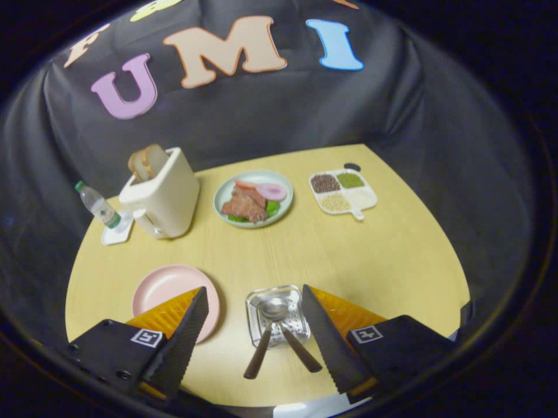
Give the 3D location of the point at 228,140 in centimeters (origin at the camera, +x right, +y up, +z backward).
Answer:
(-18.2, 30.1, -65.8)

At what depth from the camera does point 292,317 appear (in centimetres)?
28.9

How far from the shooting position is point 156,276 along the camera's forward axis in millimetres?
335

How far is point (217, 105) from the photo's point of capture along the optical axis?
1.795 feet

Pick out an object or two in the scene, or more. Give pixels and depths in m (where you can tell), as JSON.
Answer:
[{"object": "white divided tray", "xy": [343, 191], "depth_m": 0.502}, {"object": "wooden bench", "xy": [346, 255], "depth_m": 0.381}, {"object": "pink plate", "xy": [165, 287], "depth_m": 0.331}, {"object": "water bottle", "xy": [97, 204]}, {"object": "wire cutlery holder", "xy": [297, 318]}, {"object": "fork", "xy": [300, 348]}]

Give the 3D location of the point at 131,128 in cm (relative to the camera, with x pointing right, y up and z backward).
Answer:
(-55.7, 37.6, -51.0)

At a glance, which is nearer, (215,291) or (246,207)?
(215,291)

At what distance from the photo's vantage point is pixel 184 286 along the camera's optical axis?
1.103ft

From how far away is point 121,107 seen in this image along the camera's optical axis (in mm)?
426

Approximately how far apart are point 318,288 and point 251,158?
0.59 metres

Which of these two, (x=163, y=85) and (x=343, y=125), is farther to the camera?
(x=343, y=125)

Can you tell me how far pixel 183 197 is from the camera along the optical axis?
448mm

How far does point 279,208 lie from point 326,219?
4.76 inches

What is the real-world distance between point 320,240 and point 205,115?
0.60 meters

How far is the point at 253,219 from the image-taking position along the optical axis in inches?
16.58

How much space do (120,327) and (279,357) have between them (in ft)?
0.99

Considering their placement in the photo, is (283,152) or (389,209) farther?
(283,152)

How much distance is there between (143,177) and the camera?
14.89 inches
